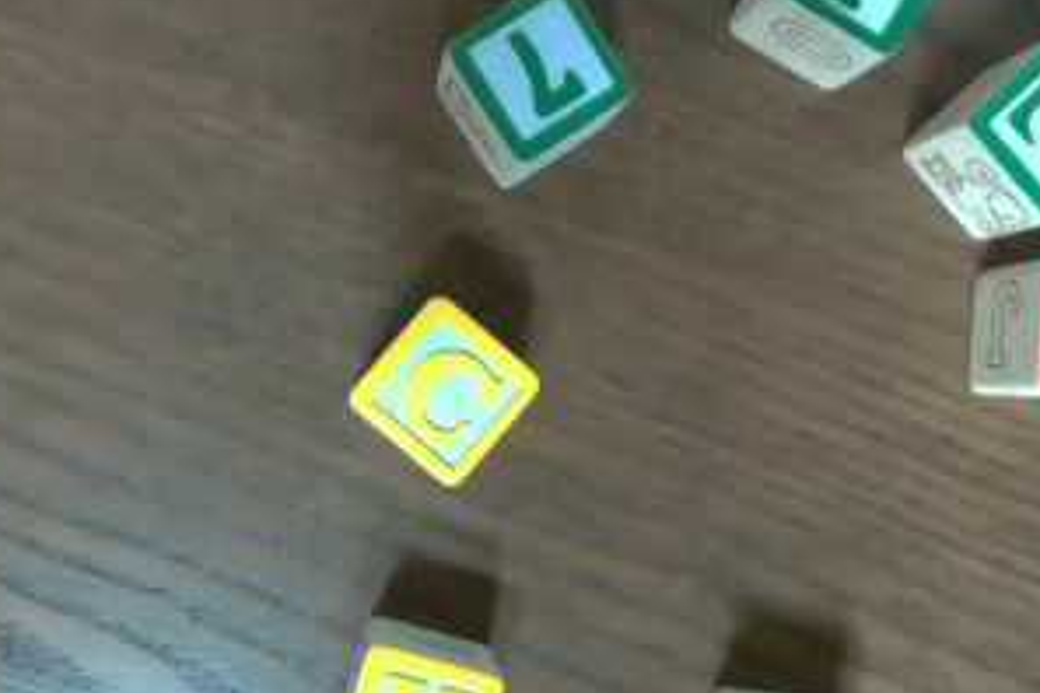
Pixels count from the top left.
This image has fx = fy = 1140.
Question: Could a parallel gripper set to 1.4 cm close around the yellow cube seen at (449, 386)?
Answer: No

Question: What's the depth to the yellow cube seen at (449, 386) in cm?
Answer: Approximately 23.9 cm.

